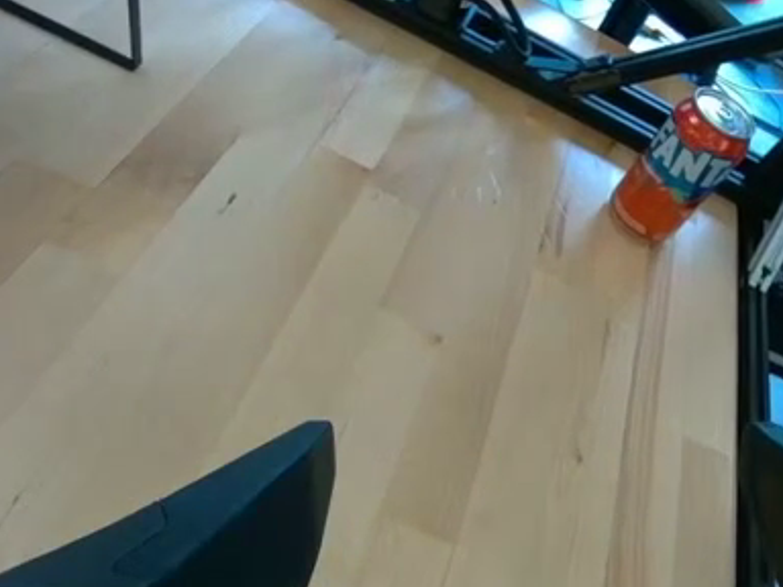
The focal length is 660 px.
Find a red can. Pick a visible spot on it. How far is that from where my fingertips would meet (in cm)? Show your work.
Where the fingertips would meet: pixel (535, 448), depth ≈ 11.0 cm
Red can: pixel (698, 149), depth ≈ 49.4 cm
Ahead = object depth - fingertip depth = 49.4 - 11.0 = 38.4 cm
Right of the fingertips ≈ 15.8 cm
Down from the fingertips ≈ -15.7 cm
Distance = √(ahead² + right² + down²) = √(38.4² + 15.8² + (-15.7)²) = 44.4 cm
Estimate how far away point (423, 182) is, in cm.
51.3
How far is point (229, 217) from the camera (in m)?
0.430
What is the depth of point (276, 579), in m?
0.085
